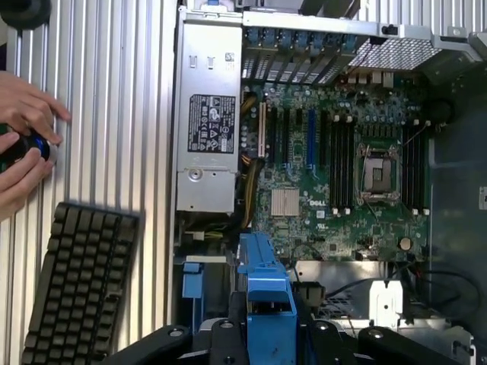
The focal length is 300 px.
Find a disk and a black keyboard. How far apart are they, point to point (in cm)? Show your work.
Disk: pixel (266, 286), depth: about 11.7 cm
Black keyboard: pixel (80, 286), depth: about 43.8 cm
Offset across the image: about 27.2 cm
Depth offset = 43.8 - 11.7 = 32.1 cm
Total distance = sqrt(offset across the image^2 + depth offset^2) = sqrt(27.2^2 + 32.1^2) = 42.1 cm
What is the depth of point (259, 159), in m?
0.410
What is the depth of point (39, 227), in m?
0.471
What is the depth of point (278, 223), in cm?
48.0
